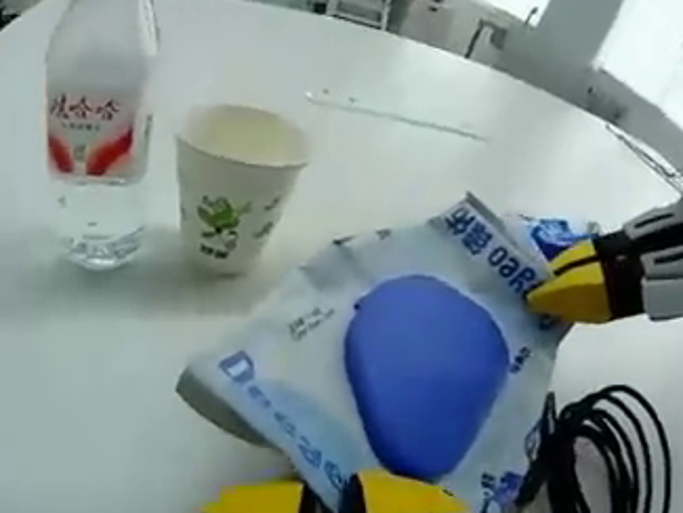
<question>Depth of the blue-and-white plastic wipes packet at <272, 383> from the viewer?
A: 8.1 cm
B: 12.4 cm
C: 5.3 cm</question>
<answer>B</answer>
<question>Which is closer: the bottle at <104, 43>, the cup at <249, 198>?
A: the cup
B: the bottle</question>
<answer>B</answer>
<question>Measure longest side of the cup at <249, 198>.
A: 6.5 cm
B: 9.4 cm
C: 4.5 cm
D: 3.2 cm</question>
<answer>B</answer>
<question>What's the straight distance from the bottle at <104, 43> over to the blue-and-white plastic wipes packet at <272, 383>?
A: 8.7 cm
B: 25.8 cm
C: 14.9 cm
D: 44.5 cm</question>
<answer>C</answer>
